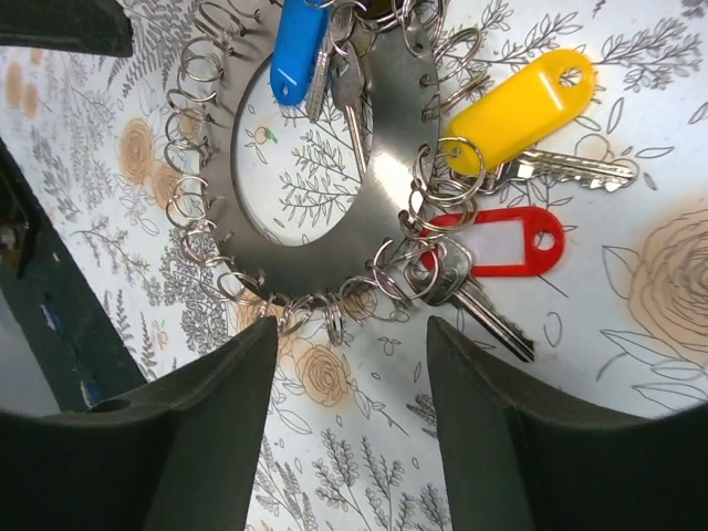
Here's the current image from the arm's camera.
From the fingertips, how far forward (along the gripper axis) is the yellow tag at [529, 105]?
about 40 mm

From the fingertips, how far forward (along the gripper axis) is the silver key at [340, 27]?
about 94 mm

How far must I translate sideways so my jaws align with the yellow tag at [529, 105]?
53 mm right

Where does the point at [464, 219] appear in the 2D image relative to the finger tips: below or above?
above

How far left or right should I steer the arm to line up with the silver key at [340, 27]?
4 mm left

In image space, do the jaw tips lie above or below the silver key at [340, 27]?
below

